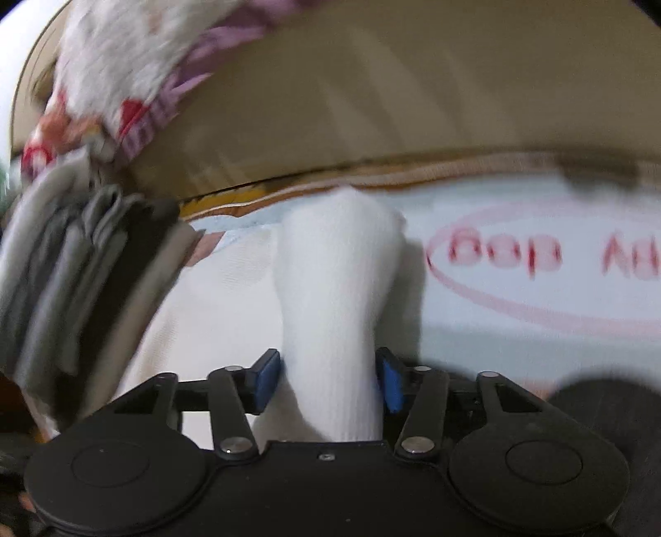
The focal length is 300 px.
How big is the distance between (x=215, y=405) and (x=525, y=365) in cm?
14.1

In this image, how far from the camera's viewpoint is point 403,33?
17.3cm

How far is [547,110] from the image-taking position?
0.164 meters

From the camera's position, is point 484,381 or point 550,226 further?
point 550,226

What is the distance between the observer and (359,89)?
0.789 feet

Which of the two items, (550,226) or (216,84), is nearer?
(550,226)

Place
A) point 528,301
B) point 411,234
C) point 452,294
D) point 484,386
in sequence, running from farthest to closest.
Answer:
point 411,234, point 452,294, point 528,301, point 484,386

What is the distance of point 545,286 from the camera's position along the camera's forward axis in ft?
0.468

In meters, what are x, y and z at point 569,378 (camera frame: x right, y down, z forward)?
(0.119, 0.044, 0.110)

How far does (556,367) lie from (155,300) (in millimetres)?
450

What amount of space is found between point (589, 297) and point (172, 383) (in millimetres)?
198

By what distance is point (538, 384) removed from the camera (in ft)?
0.390

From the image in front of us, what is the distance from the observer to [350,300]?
141 millimetres

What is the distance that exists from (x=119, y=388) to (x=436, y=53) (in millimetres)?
504

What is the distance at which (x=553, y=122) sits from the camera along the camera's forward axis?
16.9cm

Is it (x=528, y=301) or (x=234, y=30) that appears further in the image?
(x=234, y=30)

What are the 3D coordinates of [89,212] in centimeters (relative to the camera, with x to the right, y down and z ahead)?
(-29.0, -9.5, 29.0)

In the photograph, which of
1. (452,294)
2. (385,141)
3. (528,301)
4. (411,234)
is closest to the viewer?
(528,301)

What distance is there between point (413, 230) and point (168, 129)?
42.8 centimetres

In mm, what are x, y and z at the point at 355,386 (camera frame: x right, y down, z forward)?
(13, 40, 122)

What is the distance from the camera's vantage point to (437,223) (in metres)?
0.212

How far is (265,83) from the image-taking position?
27.2cm

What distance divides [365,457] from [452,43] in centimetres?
25.9
